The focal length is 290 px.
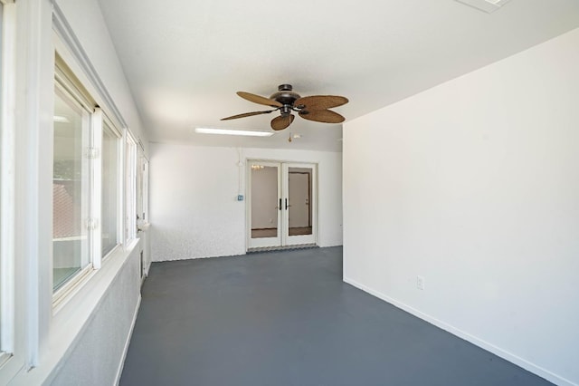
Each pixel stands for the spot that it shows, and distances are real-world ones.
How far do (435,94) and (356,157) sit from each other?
1.39 meters

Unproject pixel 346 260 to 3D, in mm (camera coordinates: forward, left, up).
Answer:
(4352, -837, -998)

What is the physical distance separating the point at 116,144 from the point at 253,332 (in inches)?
83.4

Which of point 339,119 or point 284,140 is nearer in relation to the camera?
point 339,119

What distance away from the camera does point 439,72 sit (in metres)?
2.57

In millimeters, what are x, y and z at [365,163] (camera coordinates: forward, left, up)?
(3961, -1018, 396)

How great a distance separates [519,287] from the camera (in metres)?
2.25

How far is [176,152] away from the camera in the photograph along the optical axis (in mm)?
5938

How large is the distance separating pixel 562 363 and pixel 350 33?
8.72 ft

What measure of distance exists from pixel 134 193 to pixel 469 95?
3675 mm

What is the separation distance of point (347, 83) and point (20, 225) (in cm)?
263

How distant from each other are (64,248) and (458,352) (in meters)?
2.90

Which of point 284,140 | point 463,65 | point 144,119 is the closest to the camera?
point 463,65

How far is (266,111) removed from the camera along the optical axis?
110 inches

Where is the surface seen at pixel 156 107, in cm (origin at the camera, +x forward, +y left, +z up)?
(350, 159, 102)

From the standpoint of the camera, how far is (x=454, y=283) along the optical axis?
108 inches

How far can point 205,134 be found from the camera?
16.5ft

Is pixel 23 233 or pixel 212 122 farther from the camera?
pixel 212 122

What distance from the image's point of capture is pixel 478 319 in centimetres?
254

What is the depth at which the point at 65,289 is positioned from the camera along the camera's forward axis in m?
1.40

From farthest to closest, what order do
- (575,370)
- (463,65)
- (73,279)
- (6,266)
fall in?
(463,65)
(575,370)
(73,279)
(6,266)

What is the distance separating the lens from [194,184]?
6.05m

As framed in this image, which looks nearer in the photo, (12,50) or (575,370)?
(12,50)
